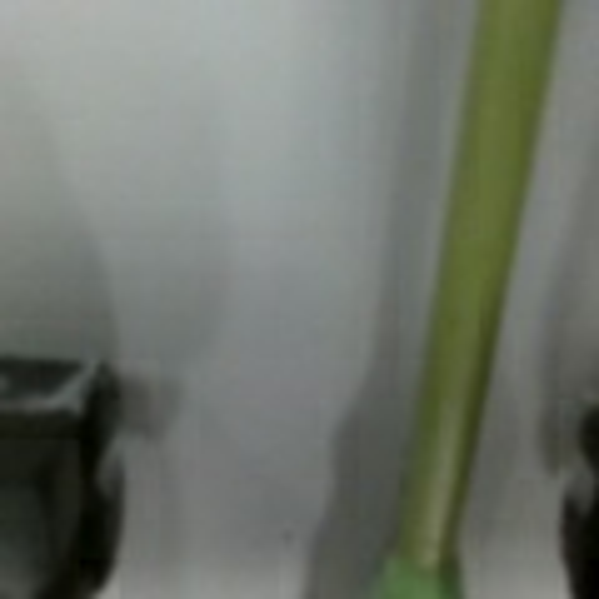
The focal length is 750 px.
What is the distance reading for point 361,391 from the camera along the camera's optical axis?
0.220ft

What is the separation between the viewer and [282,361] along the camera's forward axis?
2.59 inches

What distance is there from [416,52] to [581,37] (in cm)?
1.2

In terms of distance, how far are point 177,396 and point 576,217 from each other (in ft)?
0.122

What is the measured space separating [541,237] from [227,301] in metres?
0.027

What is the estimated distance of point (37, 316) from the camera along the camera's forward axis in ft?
0.211

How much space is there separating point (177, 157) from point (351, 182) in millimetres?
14

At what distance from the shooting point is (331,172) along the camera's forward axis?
0.197 ft

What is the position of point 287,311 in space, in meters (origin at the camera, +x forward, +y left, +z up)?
(0.064, 0.003, 0.001)

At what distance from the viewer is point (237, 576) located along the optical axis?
0.233 ft

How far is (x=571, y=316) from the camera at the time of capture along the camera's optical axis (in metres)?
0.065

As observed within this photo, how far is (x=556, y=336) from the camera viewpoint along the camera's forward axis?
6.6cm

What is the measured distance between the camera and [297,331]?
6.5 cm

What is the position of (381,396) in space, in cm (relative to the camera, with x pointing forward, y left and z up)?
(6.7, -0.5, -0.7)

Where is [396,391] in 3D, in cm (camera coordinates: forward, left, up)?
(6.7, -0.6, -0.6)

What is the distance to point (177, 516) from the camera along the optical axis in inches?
2.73

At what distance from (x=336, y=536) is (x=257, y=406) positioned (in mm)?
15

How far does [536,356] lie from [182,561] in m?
0.037
